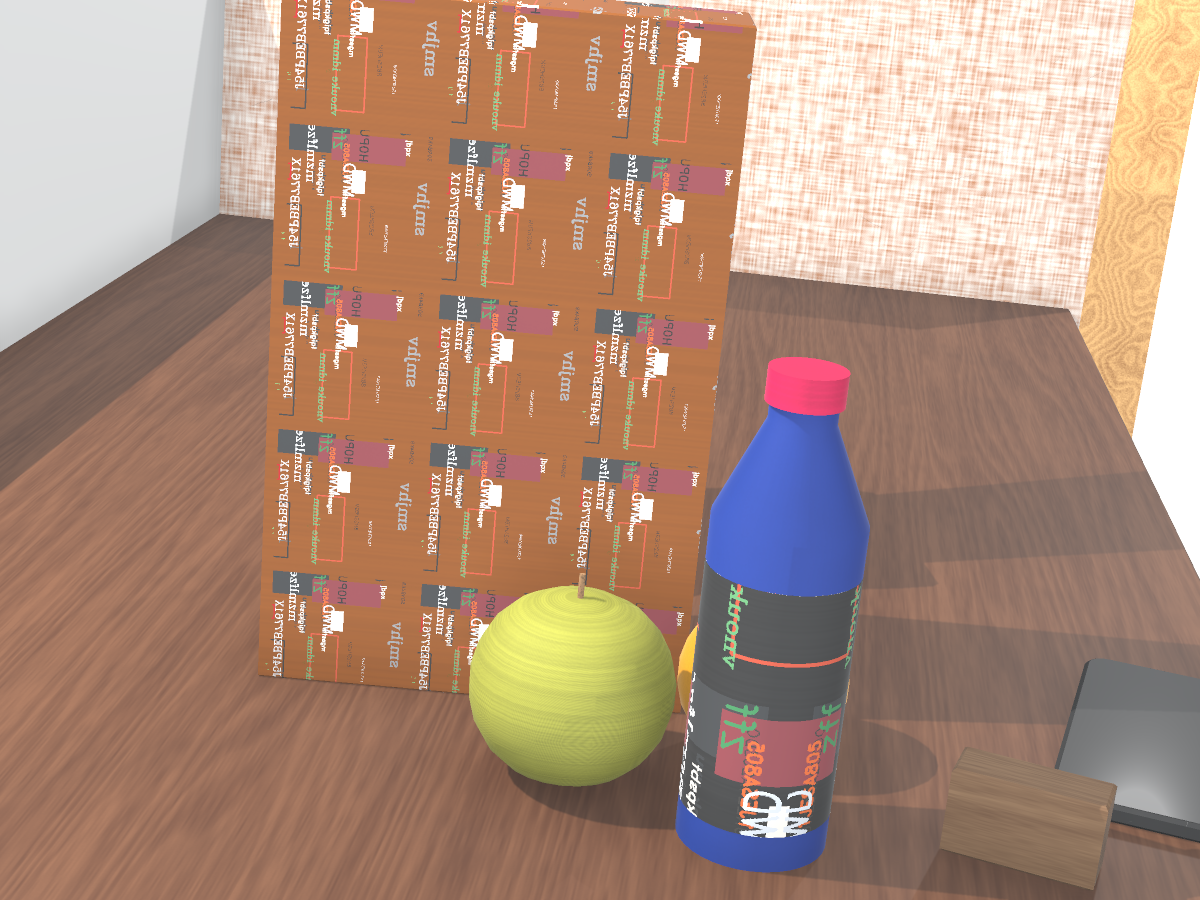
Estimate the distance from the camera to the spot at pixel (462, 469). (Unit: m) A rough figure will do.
0.82 meters
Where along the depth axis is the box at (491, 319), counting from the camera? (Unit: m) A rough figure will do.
0.80 meters
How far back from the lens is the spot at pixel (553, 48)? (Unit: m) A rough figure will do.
0.77 meters
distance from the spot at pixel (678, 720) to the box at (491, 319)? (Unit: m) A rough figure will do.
0.20 meters
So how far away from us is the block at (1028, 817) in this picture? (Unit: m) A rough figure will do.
0.74 meters
